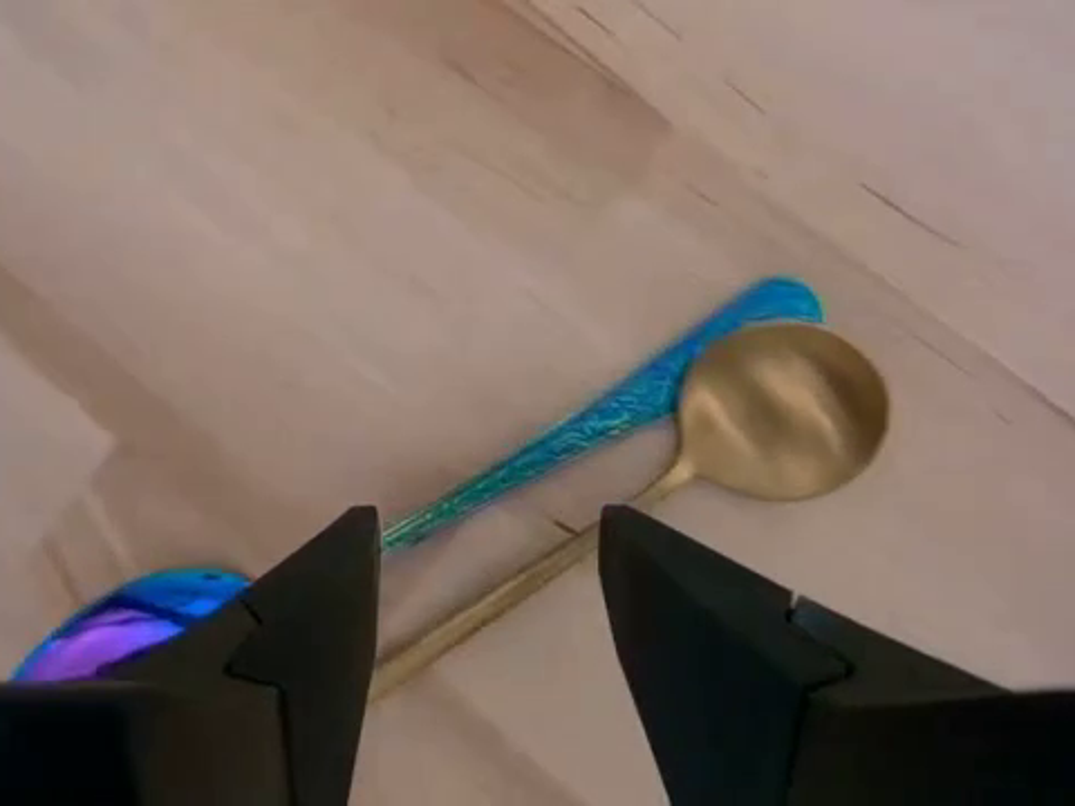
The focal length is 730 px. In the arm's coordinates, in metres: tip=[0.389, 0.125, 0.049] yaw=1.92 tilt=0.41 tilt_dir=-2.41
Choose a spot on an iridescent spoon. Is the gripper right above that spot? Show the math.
Iridescent spoon: pixel (460, 493)
Spot straight below the gripper: (520, 493)
Error right in the image ≈ -0.014 m
Error up in the image ≈ 0.000 m
Image right, in the arm's axes = (cos(yaw), sin(yaw)) = (cos(1.92), sin(1.92)) = (-0.342, 0.940)
Image up, in the arm's axes = (-sin(yaw), cos(yaw)) = (-0.940, -0.342)
Move = error right × image right + error up × image up = -0.014 × (-0.342, 0.940) + 0.000 × (-0.940, -0.342) = (0.005, -0.013) m
Goal = tip + move = (0.389, 0.125) + (0.005, -0.013) = (0.394, 0.112) m
Distance to move = √(0.005² + (-0.013)²) = 0.014 m
Lined up (within 0.02 m)? 0.014 < 0.02, so yes
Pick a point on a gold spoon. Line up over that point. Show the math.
Gold spoon: pixel (780, 419)
Spot straight below the gripper: (520, 493)
Error right in the image ≈ 0.057 m
Error up in the image ≈ 0.016 m
Image right, in the arm's axes = (cos(yaw), sin(yaw)) = (cos(1.92), sin(1.92)) = (-0.342, 0.940)
Image up, in the arm's axes = (-sin(yaw), cos(yaw)) = (-0.940, -0.342)
Move = error right × image right + error up × image up = 0.057 × (-0.342, 0.940) + 0.016 × (-0.940, -0.342) = (-0.035, 0.048) m
Goal = tip + move = (0.389, 0.125) + (-0.035, 0.048) = (0.354, 0.173) m
Distance to move = √((-0.035)² + 0.048²) = 0.059 m
Lined up before moving (within 0.02 m)? 0.059 ≥ 0.02, so no
